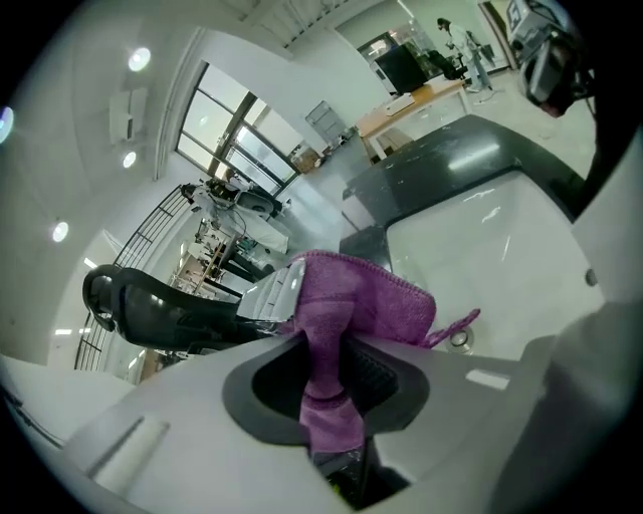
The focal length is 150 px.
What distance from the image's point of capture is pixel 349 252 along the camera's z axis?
33.8cm

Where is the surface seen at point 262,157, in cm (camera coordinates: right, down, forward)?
(-180.1, -311.5, 403.7)

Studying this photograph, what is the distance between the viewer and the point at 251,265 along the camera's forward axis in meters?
0.709

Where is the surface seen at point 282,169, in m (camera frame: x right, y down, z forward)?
(-1.199, -2.788, 4.321)

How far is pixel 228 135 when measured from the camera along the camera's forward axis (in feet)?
11.188

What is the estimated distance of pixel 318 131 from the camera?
3.085m

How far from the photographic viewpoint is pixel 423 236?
0.238 meters

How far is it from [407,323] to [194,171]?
6.956 metres

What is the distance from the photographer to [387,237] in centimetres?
29.3

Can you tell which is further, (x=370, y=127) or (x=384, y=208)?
(x=370, y=127)

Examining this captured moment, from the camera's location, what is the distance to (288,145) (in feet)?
12.209

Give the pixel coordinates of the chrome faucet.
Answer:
(262, 298)

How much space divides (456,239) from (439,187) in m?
0.123

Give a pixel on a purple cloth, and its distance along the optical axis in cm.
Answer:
(353, 307), 9.6 cm

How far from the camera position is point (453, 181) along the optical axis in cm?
22.0

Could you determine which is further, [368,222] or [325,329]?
[368,222]

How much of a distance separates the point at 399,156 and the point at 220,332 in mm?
909

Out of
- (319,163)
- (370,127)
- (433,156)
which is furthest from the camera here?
(319,163)

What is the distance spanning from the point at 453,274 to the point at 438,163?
26.5 cm
